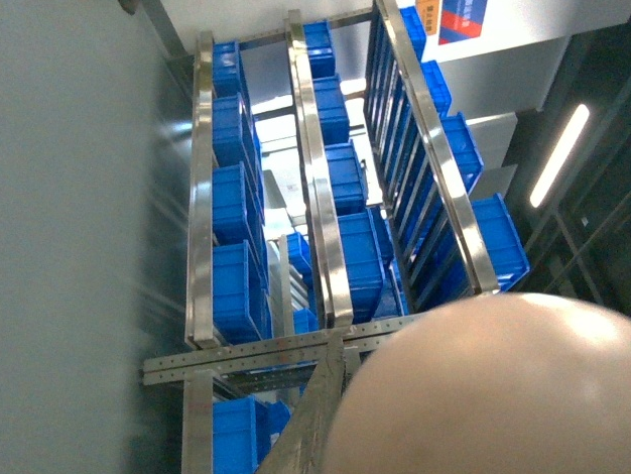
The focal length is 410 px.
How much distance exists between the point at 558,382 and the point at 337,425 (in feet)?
0.127

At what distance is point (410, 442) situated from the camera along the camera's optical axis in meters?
0.063

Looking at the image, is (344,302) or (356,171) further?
(356,171)

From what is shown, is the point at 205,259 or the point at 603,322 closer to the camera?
the point at 603,322

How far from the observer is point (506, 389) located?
0.063 metres

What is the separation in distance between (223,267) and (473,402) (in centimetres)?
173.4

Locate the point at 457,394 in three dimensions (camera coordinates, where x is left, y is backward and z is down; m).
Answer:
(-0.023, -0.065, 0.026)

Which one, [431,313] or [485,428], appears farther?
[431,313]

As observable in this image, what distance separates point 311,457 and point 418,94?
6.988 feet

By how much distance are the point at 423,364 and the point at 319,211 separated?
1686 mm

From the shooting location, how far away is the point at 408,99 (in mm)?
2078

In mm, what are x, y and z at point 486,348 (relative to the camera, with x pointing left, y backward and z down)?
(-30, -69, 19)

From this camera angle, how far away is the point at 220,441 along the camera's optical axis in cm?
140.8

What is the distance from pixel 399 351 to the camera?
76mm

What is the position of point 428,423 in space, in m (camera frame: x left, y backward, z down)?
(-0.018, -0.064, 0.030)

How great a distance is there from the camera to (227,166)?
2.159 meters

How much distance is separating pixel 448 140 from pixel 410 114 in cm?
34.4

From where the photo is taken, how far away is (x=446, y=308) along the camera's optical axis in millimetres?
80

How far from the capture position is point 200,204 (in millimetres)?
1876

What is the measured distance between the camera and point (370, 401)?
0.237ft

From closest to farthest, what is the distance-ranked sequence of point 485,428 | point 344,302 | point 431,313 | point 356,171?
1. point 485,428
2. point 431,313
3. point 344,302
4. point 356,171

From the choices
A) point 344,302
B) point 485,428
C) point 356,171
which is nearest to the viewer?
point 485,428

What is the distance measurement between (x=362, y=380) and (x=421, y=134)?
1.977 meters
